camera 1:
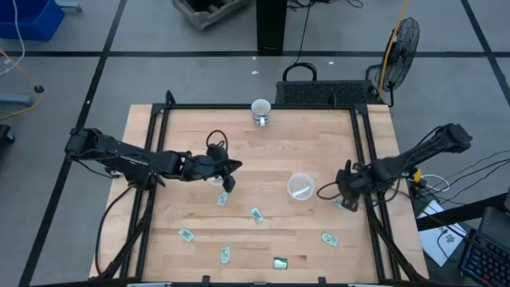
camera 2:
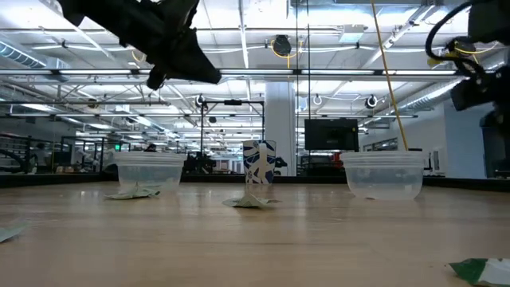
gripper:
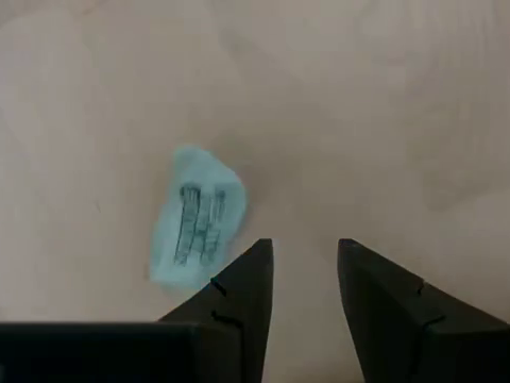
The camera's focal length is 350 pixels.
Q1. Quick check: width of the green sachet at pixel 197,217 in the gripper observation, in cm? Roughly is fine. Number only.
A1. 3

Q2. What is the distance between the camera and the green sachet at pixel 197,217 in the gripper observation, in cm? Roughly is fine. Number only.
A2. 14

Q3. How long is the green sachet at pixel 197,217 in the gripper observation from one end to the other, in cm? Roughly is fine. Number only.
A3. 6

